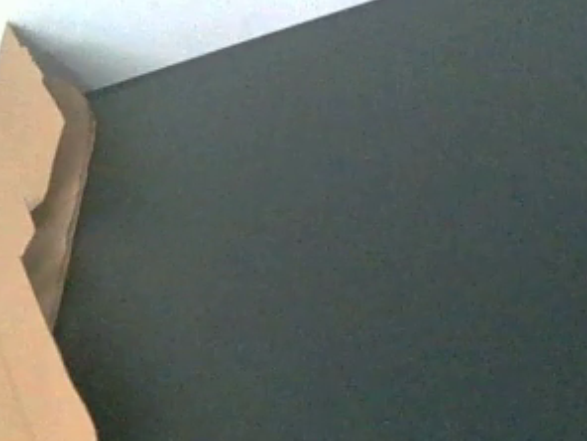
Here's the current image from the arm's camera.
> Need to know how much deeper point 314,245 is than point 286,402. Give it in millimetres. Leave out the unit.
59
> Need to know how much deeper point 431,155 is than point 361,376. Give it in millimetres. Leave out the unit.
74
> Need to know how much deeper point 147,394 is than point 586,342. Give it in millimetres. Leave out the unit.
91
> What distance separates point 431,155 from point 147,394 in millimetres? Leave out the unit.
207
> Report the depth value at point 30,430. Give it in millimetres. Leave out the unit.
436
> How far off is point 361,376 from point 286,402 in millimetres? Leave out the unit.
40
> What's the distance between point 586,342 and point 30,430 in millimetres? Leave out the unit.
303
